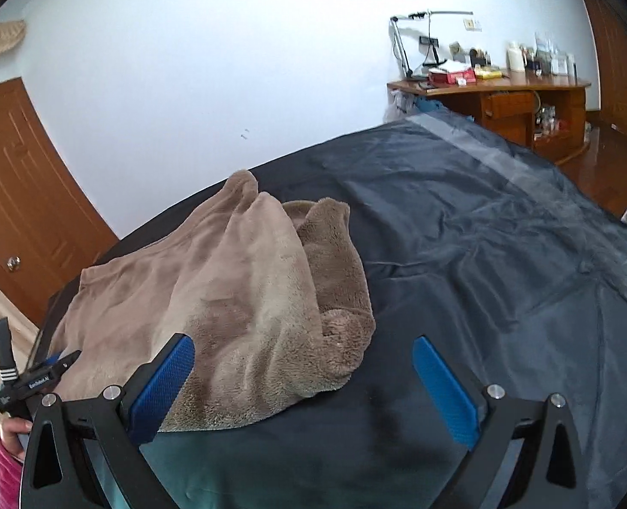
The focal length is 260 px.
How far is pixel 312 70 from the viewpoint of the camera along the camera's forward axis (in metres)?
1.254

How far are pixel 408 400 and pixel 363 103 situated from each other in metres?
1.669

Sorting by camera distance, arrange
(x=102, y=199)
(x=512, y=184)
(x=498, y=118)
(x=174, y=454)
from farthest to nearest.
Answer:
(x=102, y=199) → (x=498, y=118) → (x=512, y=184) → (x=174, y=454)

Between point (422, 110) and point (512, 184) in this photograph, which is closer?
point (512, 184)

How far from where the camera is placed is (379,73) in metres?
1.310

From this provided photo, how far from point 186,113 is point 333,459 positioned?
5.509 ft

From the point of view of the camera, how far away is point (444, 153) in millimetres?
330

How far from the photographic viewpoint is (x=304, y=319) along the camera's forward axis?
0.542 feet

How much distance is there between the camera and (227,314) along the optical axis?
0.642 ft

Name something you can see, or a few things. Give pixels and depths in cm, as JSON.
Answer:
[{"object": "dark cover", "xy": [501, 267], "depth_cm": 17.9}, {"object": "wooden desk", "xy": [501, 91], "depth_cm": 96.1}]

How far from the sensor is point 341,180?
0.349 metres

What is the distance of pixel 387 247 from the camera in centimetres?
23.8

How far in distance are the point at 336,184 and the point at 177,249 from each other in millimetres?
230

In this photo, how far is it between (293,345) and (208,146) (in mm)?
1600

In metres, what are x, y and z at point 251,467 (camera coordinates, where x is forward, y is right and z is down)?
(0.125, -0.038, 0.137)

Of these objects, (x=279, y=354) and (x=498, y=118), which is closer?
(x=279, y=354)

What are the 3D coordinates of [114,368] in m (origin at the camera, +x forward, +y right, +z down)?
(0.206, -0.214, 0.123)

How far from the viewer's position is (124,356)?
0.215m
